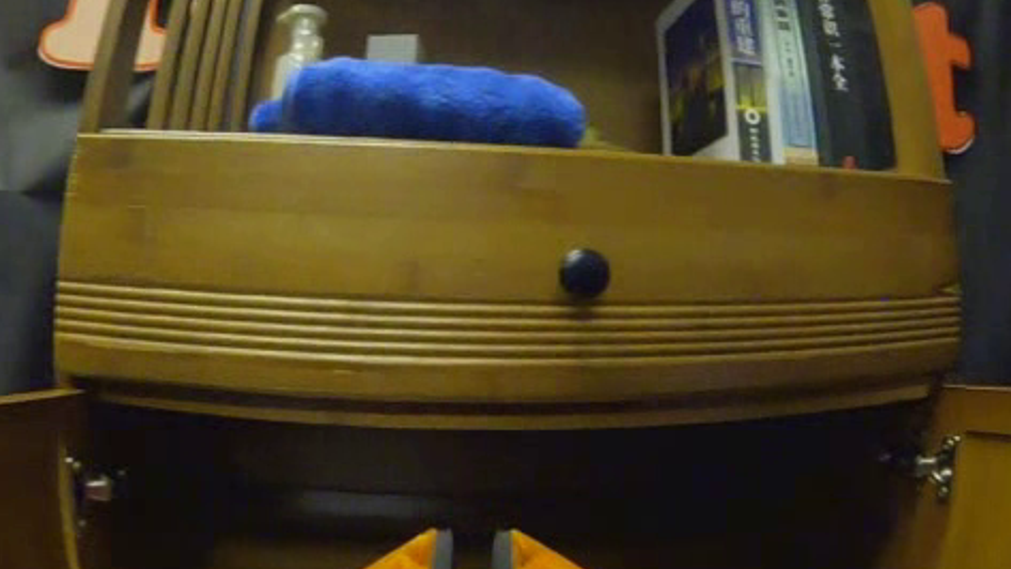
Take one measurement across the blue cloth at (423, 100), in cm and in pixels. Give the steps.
Actual span ≈ 17.2 cm
Edges: (284, 93), (585, 109)
Span in the image = √((585 − 284)² + (109 − 93)²) = 301 px
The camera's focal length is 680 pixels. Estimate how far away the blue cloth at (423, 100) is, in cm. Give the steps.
Depth = focal length × actual span ÷ span in the image = 680 × 17.2 ÷ 301 = 38.9 cm
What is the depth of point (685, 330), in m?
0.33
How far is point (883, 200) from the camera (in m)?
0.36
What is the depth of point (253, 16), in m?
0.70
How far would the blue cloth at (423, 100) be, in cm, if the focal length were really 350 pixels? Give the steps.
Depth = focal length × actual span ÷ span in the image = 350 × 17.2 ÷ 301 = 20.0 cm
